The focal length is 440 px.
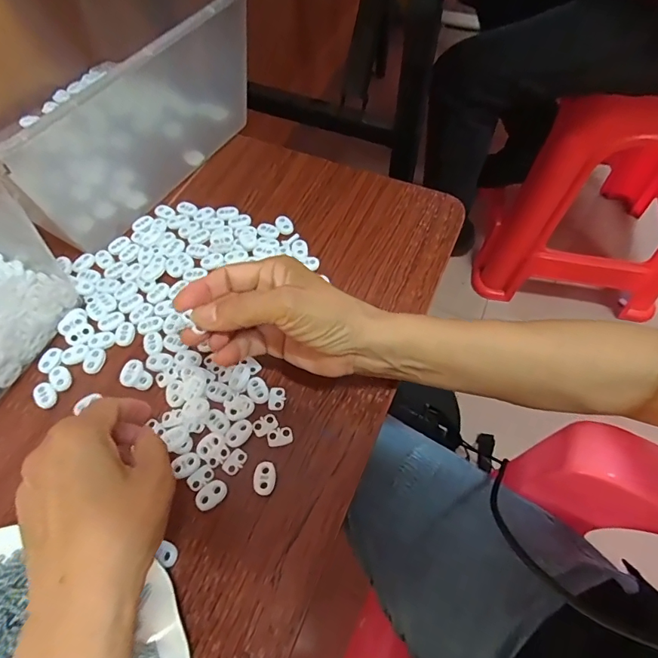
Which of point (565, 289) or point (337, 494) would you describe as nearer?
point (337, 494)

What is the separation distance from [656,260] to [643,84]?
346 millimetres

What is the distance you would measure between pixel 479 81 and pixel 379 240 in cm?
41.4

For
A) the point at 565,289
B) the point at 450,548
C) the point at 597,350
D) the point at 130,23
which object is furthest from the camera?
the point at 565,289

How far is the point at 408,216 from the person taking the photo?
451mm

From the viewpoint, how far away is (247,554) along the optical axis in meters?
0.298

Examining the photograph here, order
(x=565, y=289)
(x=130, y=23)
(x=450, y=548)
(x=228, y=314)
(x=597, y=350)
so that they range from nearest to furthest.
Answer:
1. (x=228, y=314)
2. (x=597, y=350)
3. (x=450, y=548)
4. (x=130, y=23)
5. (x=565, y=289)

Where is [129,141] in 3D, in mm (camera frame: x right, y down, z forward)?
(-227, -214, 504)

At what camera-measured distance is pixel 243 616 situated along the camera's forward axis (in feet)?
0.934

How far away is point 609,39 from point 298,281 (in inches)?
24.72

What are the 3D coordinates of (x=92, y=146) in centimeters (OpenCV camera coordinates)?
(-26.8, -20.6, 50.0)

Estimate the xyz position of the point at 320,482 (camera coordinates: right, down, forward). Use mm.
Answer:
(-6, 111, 321)

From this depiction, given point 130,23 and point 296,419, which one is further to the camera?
point 130,23

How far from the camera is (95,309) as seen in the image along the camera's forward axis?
0.392 meters

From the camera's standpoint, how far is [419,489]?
436 millimetres

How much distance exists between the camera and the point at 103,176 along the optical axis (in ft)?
1.564

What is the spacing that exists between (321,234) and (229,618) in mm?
319

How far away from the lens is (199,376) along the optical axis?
350mm

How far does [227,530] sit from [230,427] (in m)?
0.072

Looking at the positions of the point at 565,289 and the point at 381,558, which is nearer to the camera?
the point at 381,558

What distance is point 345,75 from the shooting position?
581 mm

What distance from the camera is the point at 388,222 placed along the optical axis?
44.7 centimetres

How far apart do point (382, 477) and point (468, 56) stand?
60.3 cm
